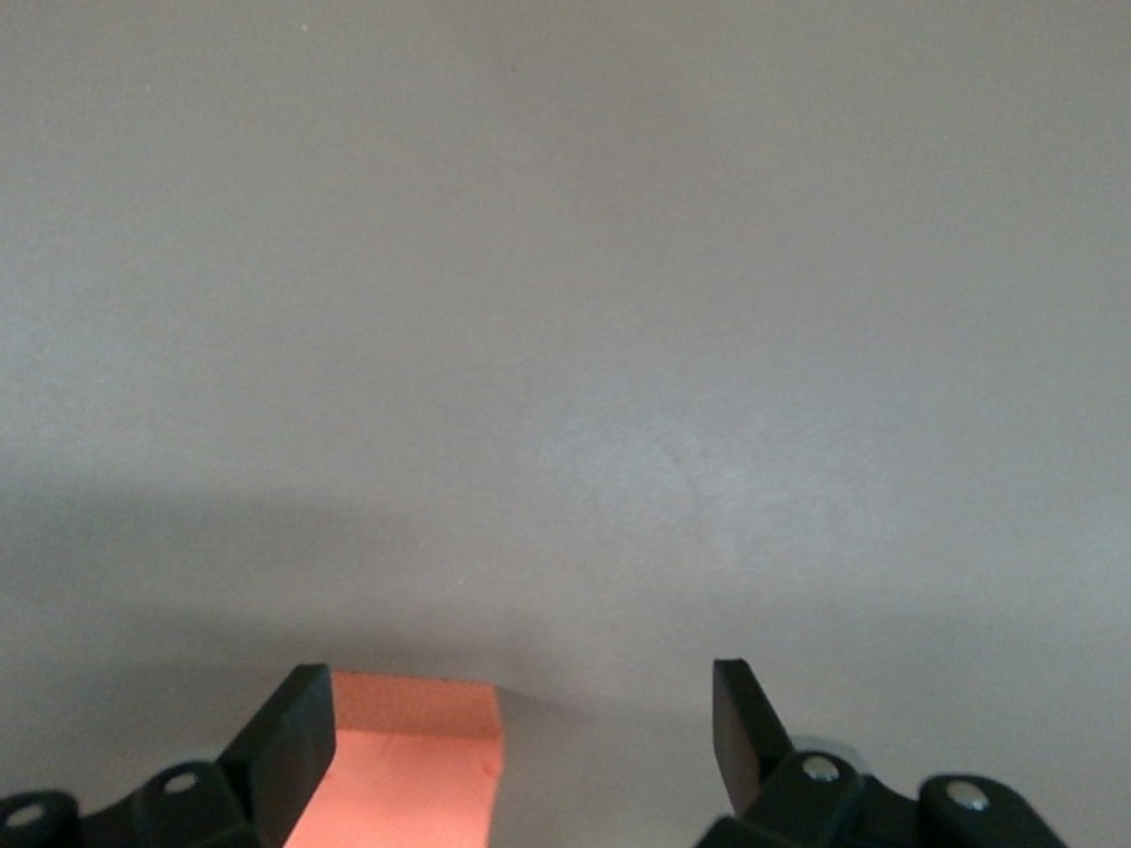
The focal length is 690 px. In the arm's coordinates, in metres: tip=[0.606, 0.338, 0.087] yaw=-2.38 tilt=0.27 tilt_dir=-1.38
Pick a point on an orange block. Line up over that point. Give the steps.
Orange block: at (410, 781)
Spot straight below the gripper: (501, 614)
Gap right in the image ≈ -0.029 m
Gap up in the image ≈ -0.036 m
Image right, in the arm's axes = (cos(yaw), sin(yaw)) = (cos(-2.38), sin(-2.38)) = (-0.724, -0.690)
Image up, in the arm's axes = (-sin(yaw), cos(yaw)) = (0.690, -0.724)
Move = gap right * image right + gap up * image up = -0.029 * (-0.724, -0.690) + (-0.036) * (0.690, -0.724) = (-0.004, 0.046) m
Target = tip + move = (0.606, 0.338) + (-0.004, 0.046) = (0.602, 0.384) m
Distance to move = sqrt((-0.004)^2 + 0.046^2) = 0.046 m
Lined up to begin with (within 0.02 m)? 0.046 >= 0.02, so no
